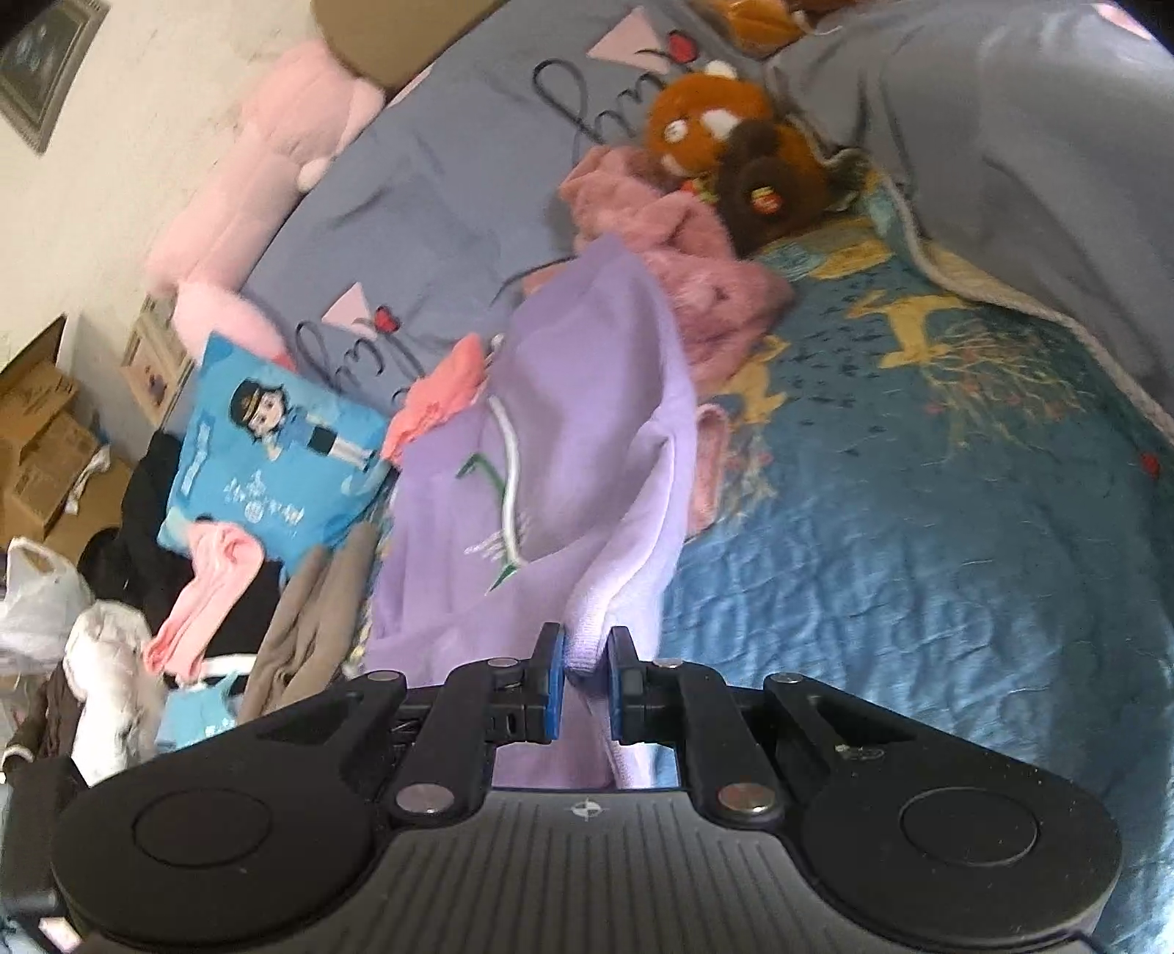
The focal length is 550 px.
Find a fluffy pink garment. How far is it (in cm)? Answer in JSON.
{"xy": [450, 389], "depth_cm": 64.1}
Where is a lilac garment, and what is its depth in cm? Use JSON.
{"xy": [588, 376], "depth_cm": 40.5}
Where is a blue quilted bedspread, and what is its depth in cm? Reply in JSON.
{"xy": [943, 534], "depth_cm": 22.0}
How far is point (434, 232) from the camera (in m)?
0.706
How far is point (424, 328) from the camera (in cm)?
79.5
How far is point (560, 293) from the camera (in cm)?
48.2
